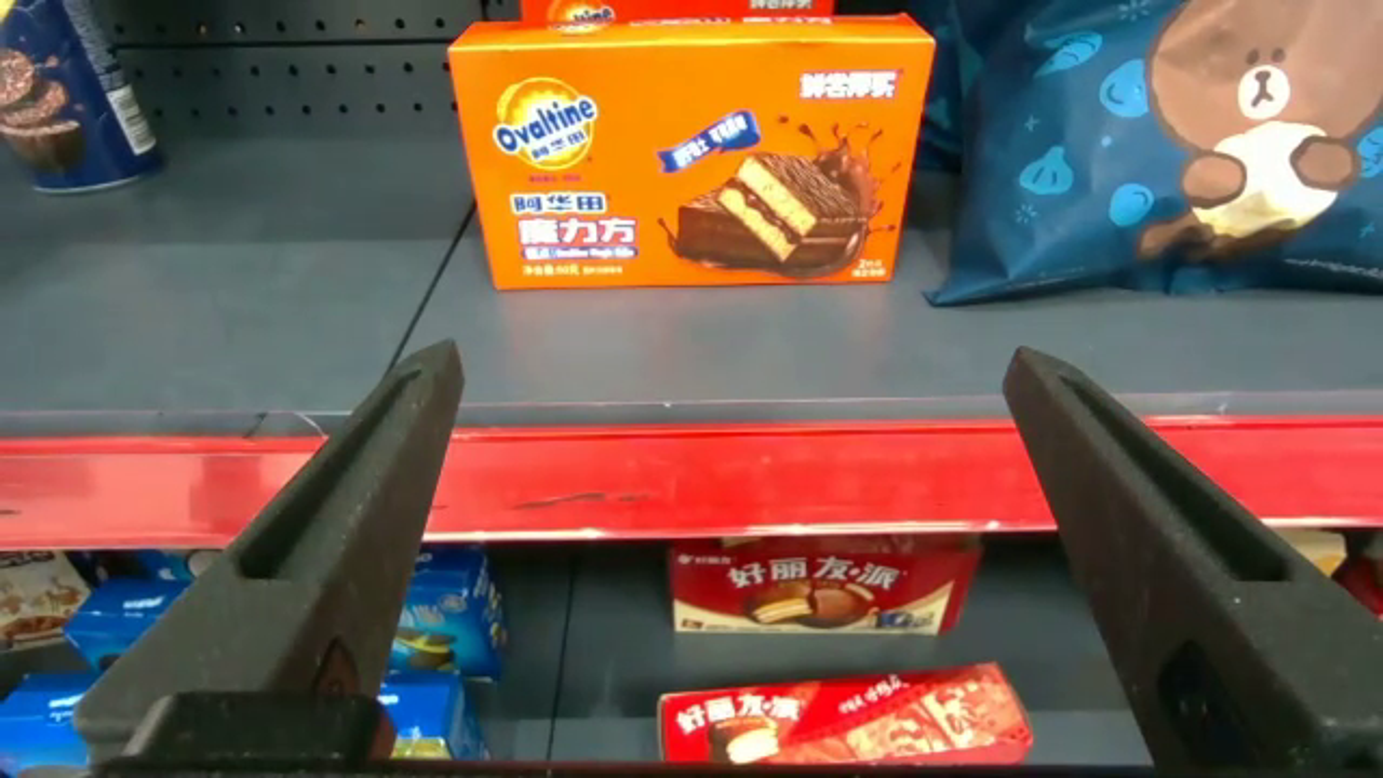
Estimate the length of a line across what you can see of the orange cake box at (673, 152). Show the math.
True size ≈ 17.5 cm
Endpoints: (467, 156), (912, 149)
Size in pixels = √((912 − 467)² + (156 − 149)²) = 445 px
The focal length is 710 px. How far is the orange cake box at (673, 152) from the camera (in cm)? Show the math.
Depth = focal length × true size ÷ size in pixels = 710 × 17.5 ÷ 445 = 27.9 cm
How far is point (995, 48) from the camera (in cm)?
30.9
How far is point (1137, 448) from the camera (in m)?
0.10
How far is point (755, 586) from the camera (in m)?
0.61
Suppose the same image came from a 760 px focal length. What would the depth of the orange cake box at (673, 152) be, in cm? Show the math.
Depth = focal length × true size ÷ size in pixels = 760 × 17.5 ÷ 445 = 29.9 cm
